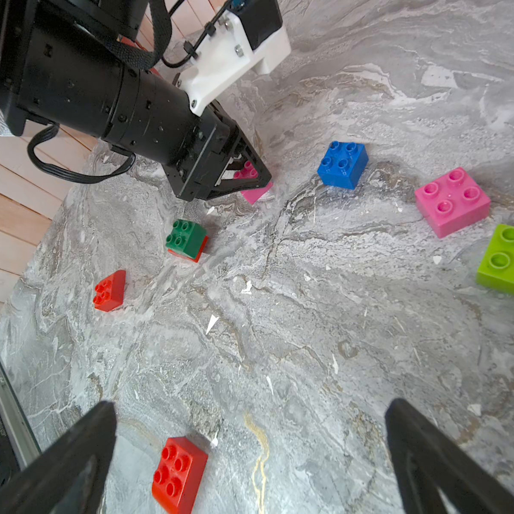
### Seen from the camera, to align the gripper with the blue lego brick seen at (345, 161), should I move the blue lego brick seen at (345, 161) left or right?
Left

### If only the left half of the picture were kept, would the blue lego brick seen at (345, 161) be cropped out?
Yes

